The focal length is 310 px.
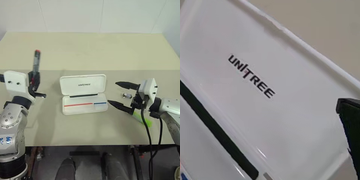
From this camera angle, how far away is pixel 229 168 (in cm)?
24.1

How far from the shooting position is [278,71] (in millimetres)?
219

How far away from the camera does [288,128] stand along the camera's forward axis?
21.4 cm

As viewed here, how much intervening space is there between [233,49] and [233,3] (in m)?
0.04

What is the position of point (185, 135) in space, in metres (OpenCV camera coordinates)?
(-0.071, 0.038, 0.251)

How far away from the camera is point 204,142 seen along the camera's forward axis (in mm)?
252

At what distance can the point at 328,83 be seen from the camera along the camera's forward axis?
0.20 metres

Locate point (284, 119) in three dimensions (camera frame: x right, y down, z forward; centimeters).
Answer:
(0.9, 2.0, 21.6)

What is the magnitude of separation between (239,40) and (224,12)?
3.0 cm

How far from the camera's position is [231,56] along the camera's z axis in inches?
9.56

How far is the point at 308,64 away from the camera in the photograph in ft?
0.68

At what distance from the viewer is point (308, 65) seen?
0.676 ft

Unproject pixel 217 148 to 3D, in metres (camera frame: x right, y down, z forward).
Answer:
(-0.044, 0.048, 0.253)

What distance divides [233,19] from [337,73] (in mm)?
94

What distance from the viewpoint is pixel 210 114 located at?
0.25 m

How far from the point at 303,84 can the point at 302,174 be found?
0.06 m

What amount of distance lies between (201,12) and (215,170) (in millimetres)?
133

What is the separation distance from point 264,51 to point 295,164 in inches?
3.19
